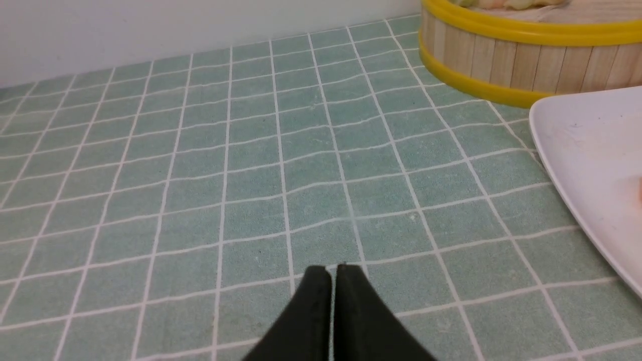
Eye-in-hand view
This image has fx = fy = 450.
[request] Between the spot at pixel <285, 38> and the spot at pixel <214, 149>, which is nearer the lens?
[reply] The spot at pixel <214, 149>
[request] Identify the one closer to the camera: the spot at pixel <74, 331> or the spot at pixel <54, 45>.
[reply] The spot at pixel <74, 331>
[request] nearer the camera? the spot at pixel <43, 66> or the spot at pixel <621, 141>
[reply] The spot at pixel <621, 141>
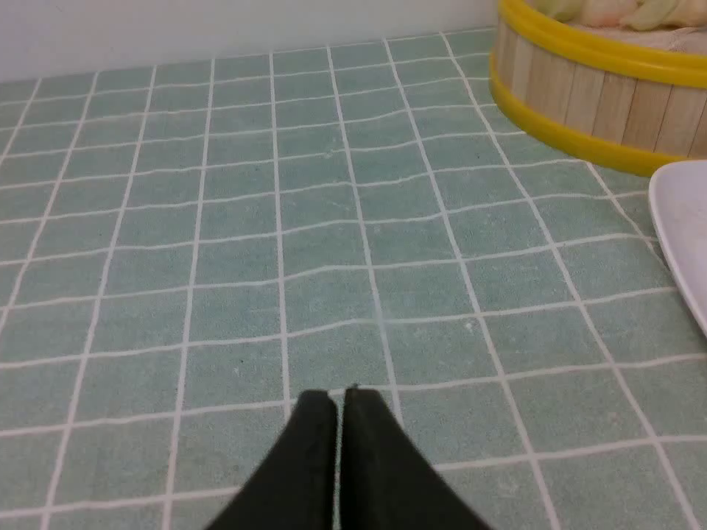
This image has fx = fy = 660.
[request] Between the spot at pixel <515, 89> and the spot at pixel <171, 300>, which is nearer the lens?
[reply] The spot at pixel <171, 300>
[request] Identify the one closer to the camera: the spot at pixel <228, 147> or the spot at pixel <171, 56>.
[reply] The spot at pixel <228, 147>
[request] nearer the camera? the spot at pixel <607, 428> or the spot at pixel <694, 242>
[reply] The spot at pixel <607, 428>
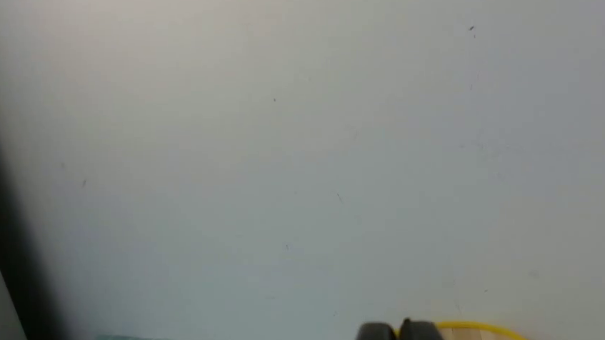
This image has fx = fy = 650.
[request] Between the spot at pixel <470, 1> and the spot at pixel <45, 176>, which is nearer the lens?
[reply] The spot at pixel <470, 1>
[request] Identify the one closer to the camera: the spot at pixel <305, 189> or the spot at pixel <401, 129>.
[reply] The spot at pixel <401, 129>
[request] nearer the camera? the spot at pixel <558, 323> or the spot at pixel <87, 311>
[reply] The spot at pixel <558, 323>
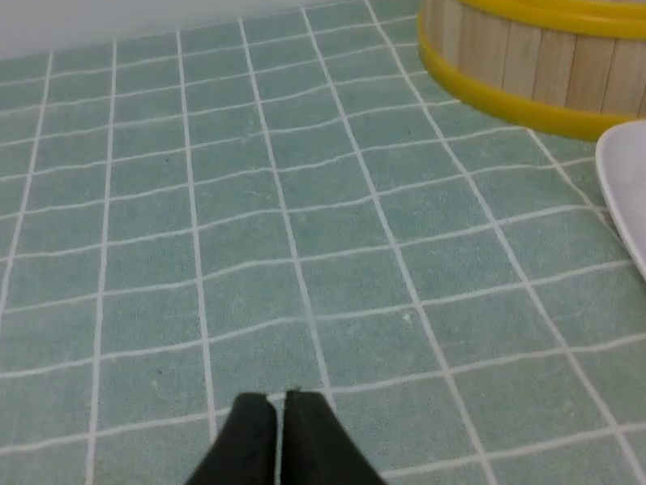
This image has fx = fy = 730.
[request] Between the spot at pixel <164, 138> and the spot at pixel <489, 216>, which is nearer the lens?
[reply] The spot at pixel <489, 216>
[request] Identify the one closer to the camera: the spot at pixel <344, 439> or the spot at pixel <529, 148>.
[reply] The spot at pixel <344, 439>
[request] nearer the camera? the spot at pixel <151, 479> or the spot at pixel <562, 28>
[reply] The spot at pixel <151, 479>
